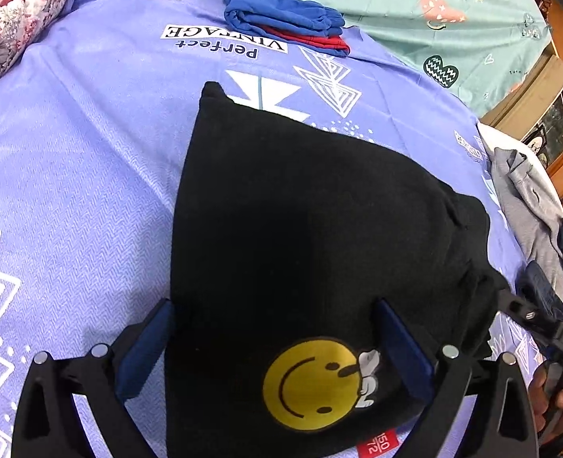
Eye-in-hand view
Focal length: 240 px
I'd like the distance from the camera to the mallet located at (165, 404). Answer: There isn't a mallet in this view.
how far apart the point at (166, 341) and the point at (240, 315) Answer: Between the point at (166, 341) and the point at (240, 315), the distance is 4 centimetres.
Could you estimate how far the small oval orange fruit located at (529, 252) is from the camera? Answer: There isn't a small oval orange fruit in this view.
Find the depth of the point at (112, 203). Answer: In this image, the depth of the point at (112, 203) is roughly 13 centimetres.
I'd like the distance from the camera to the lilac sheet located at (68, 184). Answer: The lilac sheet located at (68, 184) appears at a camera distance of 12 centimetres.
